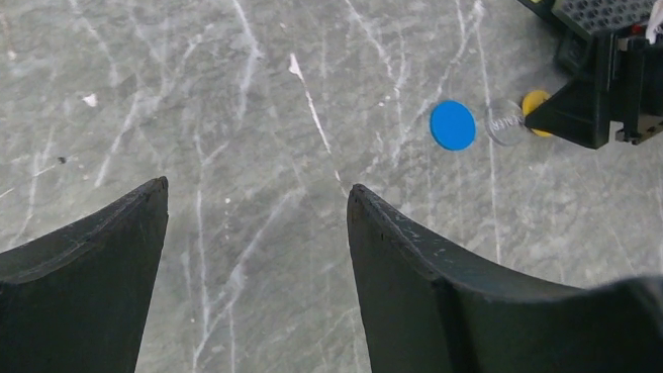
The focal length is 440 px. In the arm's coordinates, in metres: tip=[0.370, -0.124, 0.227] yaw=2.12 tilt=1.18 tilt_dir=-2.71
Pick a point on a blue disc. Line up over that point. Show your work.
Blue disc: pixel (452, 124)
Going straight down, the gripper lands at: (194, 230)
Error right in the image ~ 0.245 m
Error up in the image ~ 0.109 m
Image right, in the arm's axes = (cos(yaw), sin(yaw)) = (cos(2.12), sin(2.12)) = (-0.522, 0.853)
Image up, in the arm's axes = (-sin(yaw), cos(yaw)) = (-0.853, -0.522)
Move = error right * image right + error up * image up = 0.245 * (-0.522, 0.853) + 0.109 * (-0.853, -0.522) = (-0.221, 0.152) m
Target = tip + move = (0.370, -0.124) + (-0.221, 0.152) = (0.149, 0.028) m
Distance to move = sqrt((-0.221)**2 + 0.152**2) = 0.268 m
Lined up before moving (within 0.02 m)? 0.268 >= 0.02, so no
